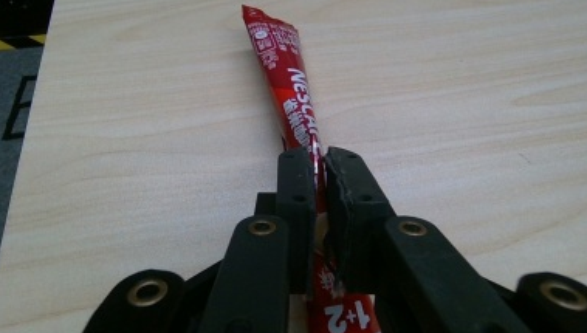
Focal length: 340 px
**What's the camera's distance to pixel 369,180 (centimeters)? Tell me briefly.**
Relative to the camera, pixel 369,180 sits at a depth of 8.7 cm.

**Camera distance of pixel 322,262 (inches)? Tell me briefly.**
In this image, the depth of pixel 322,262 is roughly 3.6 in.

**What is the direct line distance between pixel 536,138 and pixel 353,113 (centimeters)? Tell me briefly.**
Between pixel 536,138 and pixel 353,113, the distance is 7.5 cm.

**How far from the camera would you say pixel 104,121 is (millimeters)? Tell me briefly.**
Pixel 104,121 sits 134 mm from the camera.

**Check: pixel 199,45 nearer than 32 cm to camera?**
Yes.

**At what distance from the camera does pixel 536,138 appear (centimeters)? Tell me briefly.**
From where the picture was taken, pixel 536,138 is about 13.8 cm away.

